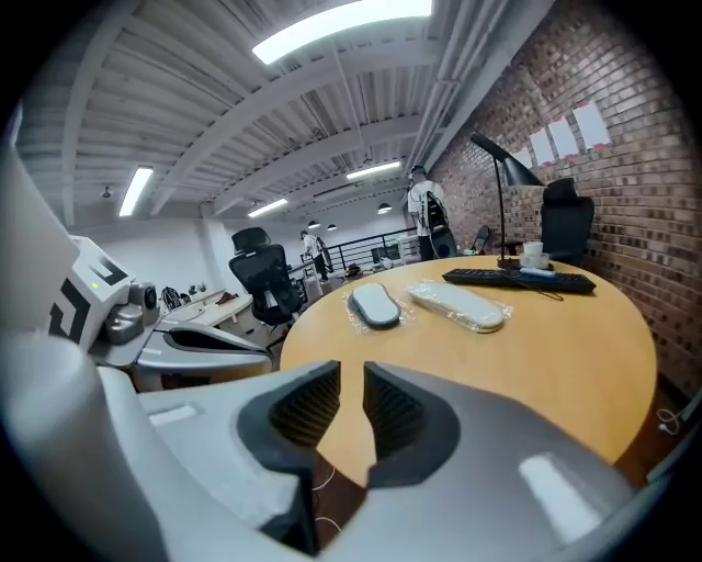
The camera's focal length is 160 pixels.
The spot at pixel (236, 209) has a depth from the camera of four hundred twenty centimetres.
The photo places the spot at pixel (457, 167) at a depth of two hundred thirty-one centimetres.
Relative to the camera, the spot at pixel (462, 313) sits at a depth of twenty-nine centimetres.
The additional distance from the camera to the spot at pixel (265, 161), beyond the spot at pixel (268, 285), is one hundred thirty-two centimetres.
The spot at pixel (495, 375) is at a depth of sixteen centimetres.
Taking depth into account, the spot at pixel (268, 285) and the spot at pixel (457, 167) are three hundred forty-eight centimetres apart.
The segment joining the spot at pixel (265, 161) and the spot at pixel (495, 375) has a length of four hundred sixteen centimetres.
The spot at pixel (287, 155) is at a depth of two hundred seventy-two centimetres.
